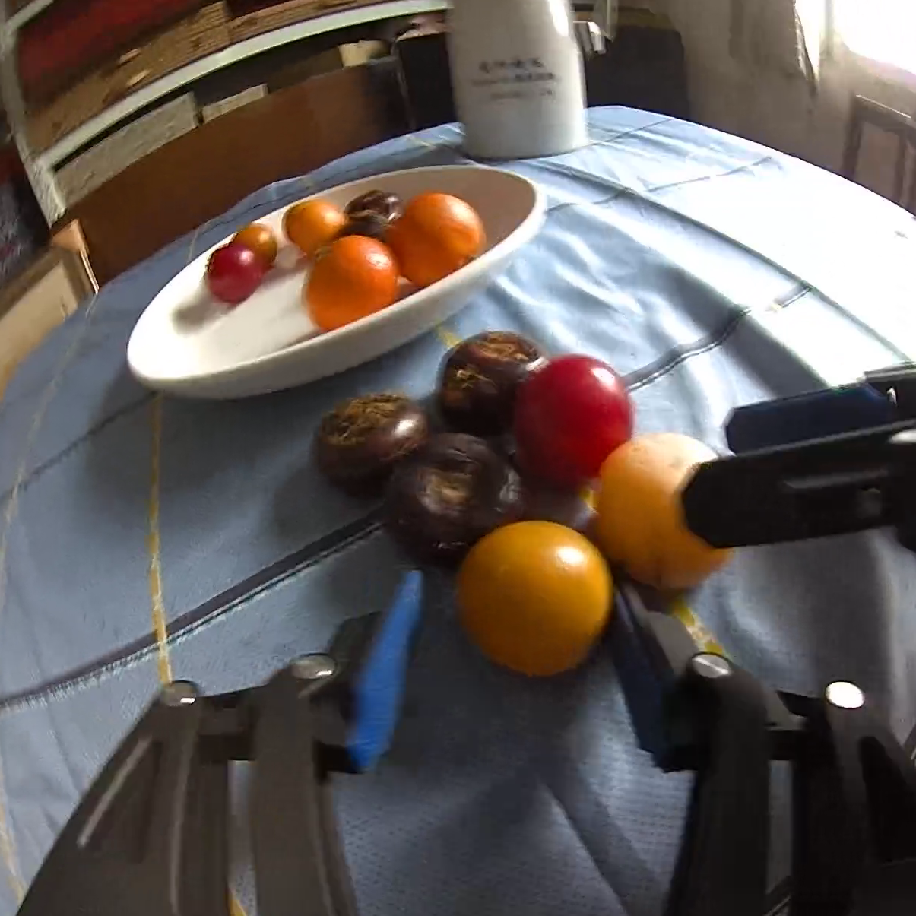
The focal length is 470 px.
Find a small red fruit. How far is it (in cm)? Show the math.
Location: (572, 407)
Endpoints: (573, 355), (573, 487)
Apparent span = 487 - 355 = 132 px
Real span ≈ 3.9 cm
Distance = focal length × real span / apparent span = 470 × 3.9 / 132 = 13.9 cm
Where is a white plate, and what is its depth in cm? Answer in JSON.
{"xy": [192, 346], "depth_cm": 22.0}
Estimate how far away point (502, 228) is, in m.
0.251
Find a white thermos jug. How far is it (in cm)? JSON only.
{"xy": [525, 64], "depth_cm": 32.8}
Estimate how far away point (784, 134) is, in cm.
100.8
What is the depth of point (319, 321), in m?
0.181
